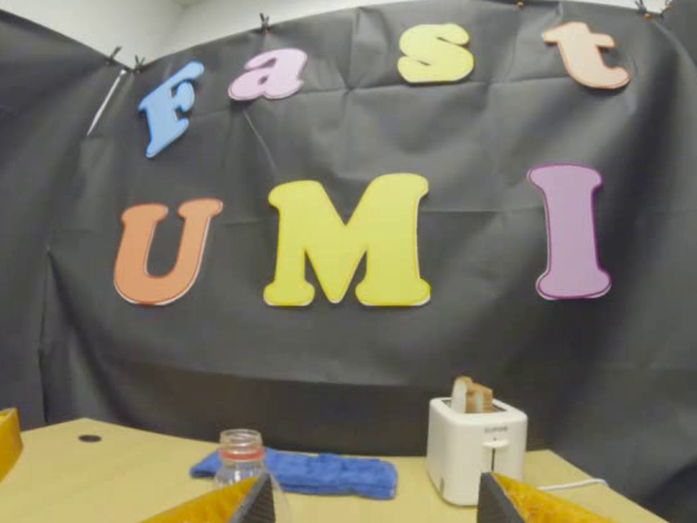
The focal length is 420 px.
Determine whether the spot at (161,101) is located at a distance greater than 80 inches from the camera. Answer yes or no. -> no
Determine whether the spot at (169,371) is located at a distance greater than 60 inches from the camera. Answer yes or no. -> no
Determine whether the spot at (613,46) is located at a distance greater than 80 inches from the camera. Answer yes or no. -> no
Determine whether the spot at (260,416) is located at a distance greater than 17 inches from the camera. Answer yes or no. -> yes
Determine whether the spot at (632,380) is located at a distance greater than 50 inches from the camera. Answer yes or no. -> no
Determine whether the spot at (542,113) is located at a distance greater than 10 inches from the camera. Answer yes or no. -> yes
